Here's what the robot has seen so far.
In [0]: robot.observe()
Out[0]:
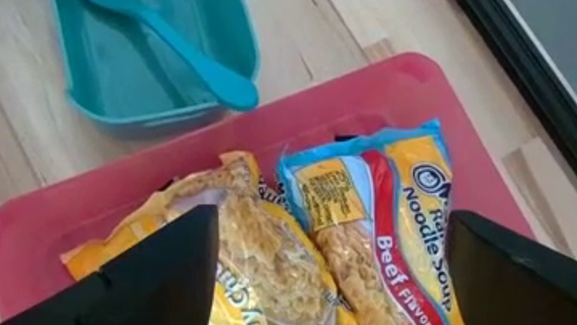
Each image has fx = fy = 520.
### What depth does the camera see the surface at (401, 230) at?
28.5 cm

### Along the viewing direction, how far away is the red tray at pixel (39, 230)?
26.8 cm

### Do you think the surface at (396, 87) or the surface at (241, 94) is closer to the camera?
The surface at (241, 94)

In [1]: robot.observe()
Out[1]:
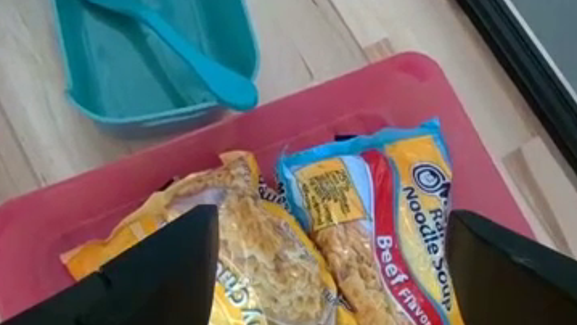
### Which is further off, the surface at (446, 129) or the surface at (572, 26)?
The surface at (572, 26)

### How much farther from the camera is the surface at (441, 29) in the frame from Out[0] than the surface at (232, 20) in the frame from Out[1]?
8.4 cm

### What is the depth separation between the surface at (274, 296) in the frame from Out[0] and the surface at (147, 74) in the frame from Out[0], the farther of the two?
6.6 cm

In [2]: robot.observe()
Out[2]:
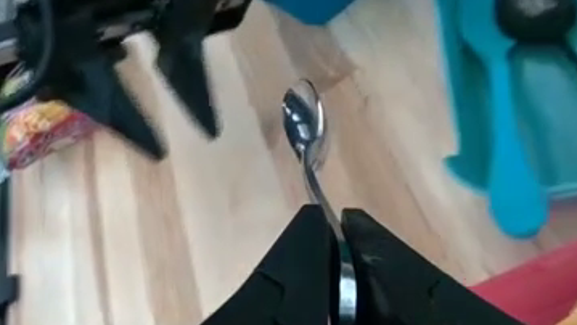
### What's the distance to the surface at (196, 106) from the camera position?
27.1 cm

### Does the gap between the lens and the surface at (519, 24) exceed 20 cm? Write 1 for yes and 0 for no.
1

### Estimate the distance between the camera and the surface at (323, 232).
9.1 cm

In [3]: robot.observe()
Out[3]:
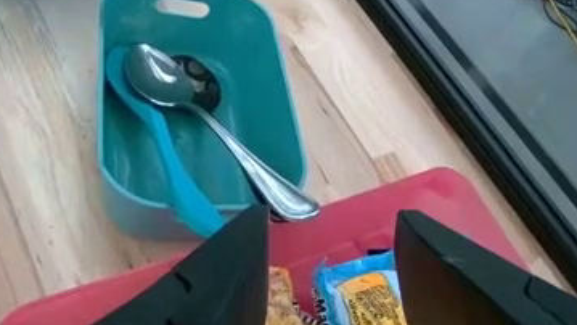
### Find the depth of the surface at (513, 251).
29.4 cm

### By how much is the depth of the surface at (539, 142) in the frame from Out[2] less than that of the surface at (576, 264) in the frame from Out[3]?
12.4 cm

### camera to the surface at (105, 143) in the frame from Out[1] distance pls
31.7 cm

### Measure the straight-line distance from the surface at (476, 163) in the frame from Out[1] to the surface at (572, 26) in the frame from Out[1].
162.2 cm

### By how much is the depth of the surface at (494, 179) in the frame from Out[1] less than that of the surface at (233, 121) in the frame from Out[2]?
10.4 cm

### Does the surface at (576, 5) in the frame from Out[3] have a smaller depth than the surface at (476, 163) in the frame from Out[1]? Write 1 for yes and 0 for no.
0

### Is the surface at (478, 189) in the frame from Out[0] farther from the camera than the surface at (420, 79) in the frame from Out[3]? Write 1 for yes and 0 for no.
0

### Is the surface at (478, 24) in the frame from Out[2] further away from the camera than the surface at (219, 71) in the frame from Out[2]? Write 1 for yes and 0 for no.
0

